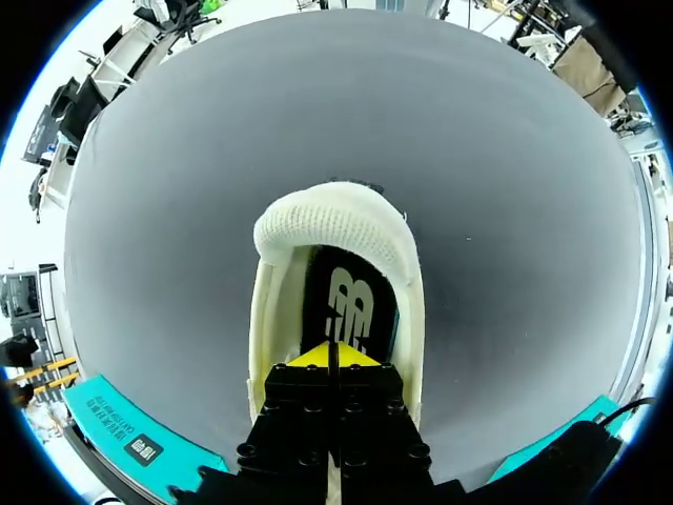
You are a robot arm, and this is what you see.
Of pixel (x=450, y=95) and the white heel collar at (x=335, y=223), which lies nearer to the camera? the white heel collar at (x=335, y=223)
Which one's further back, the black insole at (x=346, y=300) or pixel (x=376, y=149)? pixel (x=376, y=149)
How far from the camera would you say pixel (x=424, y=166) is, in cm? 16.0 cm
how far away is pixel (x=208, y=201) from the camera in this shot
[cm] 17.8 cm
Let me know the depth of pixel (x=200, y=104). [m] 0.183 m
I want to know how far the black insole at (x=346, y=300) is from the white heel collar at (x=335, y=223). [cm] 5.5 cm
